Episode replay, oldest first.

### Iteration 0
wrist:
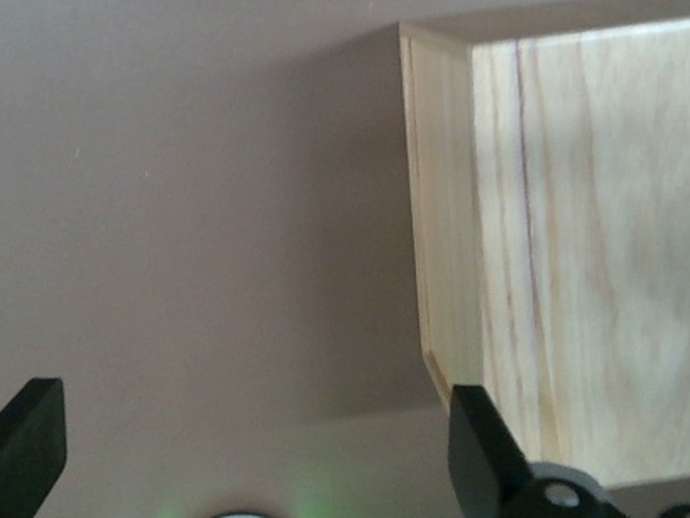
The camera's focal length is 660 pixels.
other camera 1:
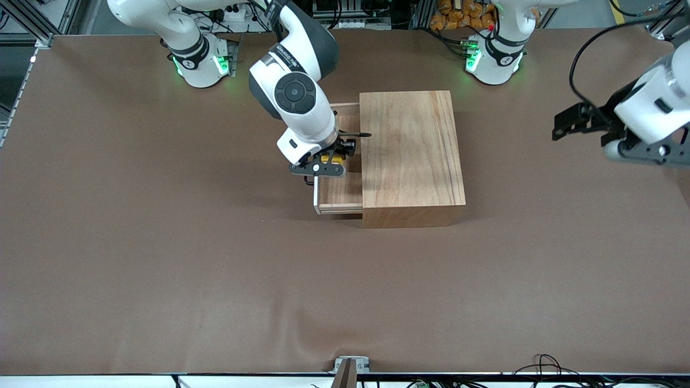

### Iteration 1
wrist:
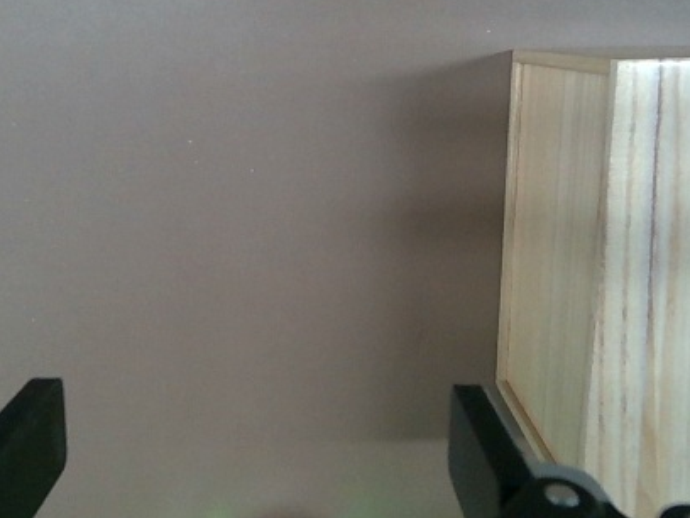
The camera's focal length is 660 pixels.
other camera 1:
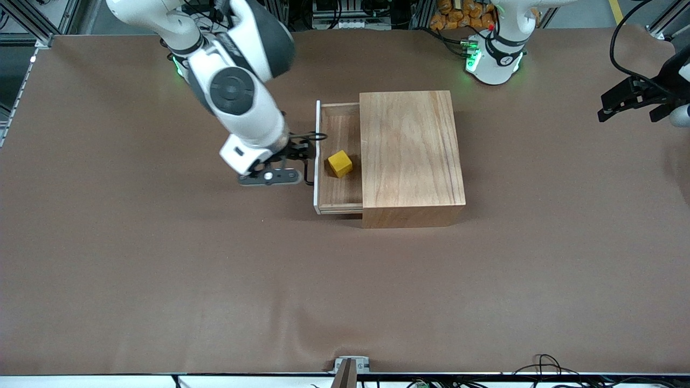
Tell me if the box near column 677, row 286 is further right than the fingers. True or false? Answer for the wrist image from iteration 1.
true

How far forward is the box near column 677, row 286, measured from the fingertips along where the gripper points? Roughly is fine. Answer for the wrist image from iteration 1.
Estimated 28 cm.

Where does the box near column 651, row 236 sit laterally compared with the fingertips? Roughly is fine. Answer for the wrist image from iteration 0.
Estimate: 24 cm to the right.

